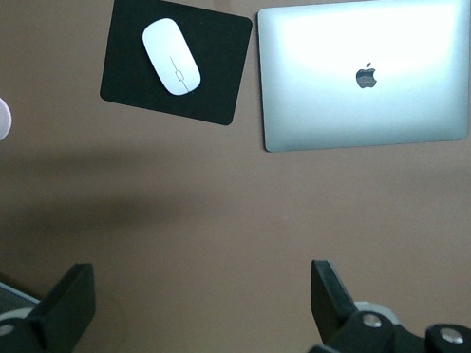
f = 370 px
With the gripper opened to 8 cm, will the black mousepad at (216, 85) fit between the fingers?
no

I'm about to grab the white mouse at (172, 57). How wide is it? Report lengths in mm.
57 mm

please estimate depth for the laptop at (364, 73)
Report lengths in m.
0.535 m

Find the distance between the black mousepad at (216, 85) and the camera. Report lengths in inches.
21.7 in

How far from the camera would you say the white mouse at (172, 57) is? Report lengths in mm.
524 mm

